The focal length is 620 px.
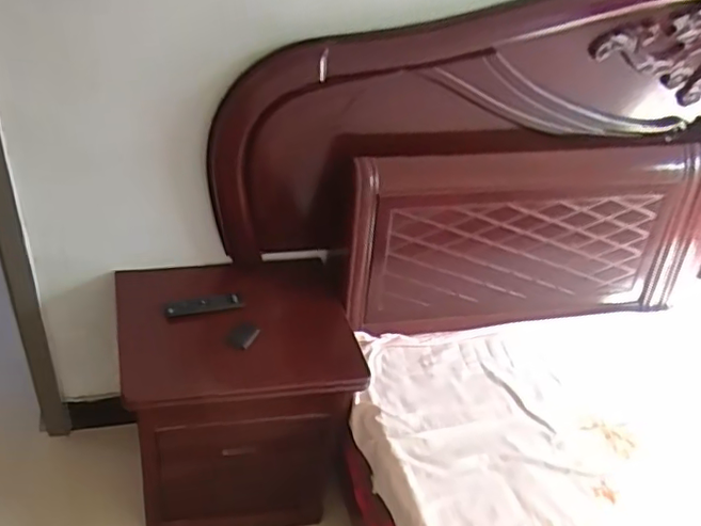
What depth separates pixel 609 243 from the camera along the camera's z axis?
1.59 metres

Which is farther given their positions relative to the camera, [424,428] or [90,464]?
[90,464]

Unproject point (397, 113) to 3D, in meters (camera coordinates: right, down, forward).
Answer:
(0.080, -0.291, 1.369)

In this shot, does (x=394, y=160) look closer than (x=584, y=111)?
Yes

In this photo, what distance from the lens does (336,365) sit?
1.20m

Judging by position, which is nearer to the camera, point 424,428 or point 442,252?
point 424,428

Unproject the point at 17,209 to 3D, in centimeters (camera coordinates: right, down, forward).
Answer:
(-66.8, -11.2, 117.2)

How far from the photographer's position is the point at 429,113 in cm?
139.8

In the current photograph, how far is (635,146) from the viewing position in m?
1.56

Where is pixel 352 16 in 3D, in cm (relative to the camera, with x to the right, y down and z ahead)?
(-1.5, -55.7, 158.3)

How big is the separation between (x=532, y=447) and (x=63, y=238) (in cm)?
104.3

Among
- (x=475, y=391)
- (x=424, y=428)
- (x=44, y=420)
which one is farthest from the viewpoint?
(x=44, y=420)

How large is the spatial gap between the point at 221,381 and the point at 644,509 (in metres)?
0.81

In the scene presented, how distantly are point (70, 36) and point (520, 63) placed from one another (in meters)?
0.86

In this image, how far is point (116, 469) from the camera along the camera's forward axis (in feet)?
4.89

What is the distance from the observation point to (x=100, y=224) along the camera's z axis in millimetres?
1250

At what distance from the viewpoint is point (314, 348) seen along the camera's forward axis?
1228mm

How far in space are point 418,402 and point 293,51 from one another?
0.72 m

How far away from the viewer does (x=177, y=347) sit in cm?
117.4

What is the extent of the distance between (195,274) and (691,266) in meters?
1.18

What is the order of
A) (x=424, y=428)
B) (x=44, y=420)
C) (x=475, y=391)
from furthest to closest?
(x=44, y=420), (x=475, y=391), (x=424, y=428)

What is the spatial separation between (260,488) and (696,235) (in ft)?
3.80

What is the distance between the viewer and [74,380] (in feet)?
4.73
